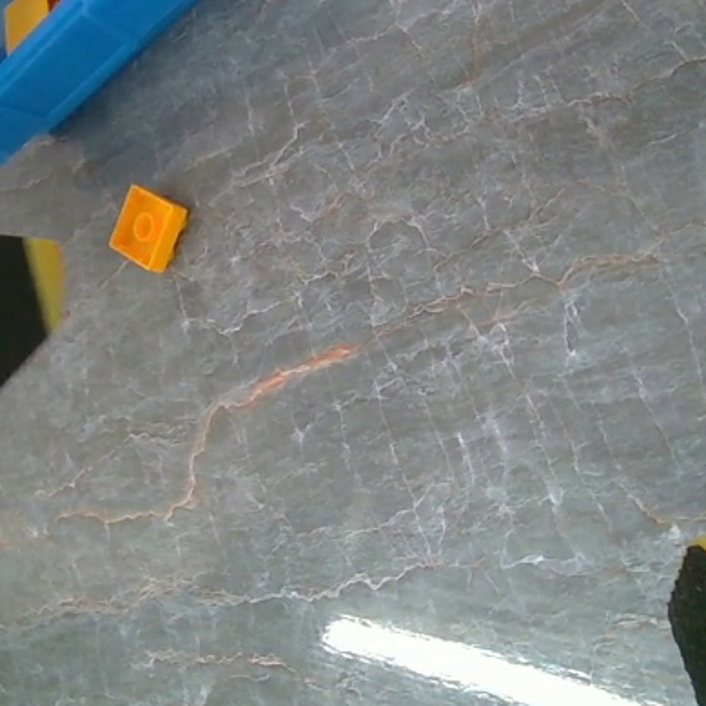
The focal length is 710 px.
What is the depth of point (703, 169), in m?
0.212
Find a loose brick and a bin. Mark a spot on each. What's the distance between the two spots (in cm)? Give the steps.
Loose brick: pixel (147, 225), depth ≈ 32.7 cm
Bin: pixel (4, 91), depth ≈ 32.8 cm
Gap in the image plane ≈ 9.2 cm
Depth gap = 32.8 - 32.7 = 0.1 cm
Distance = √(gap in the image plane² + depth gap²) = √(9.2² + 0.1²) = 9.2 cm
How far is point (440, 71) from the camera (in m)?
0.264
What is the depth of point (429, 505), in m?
0.250
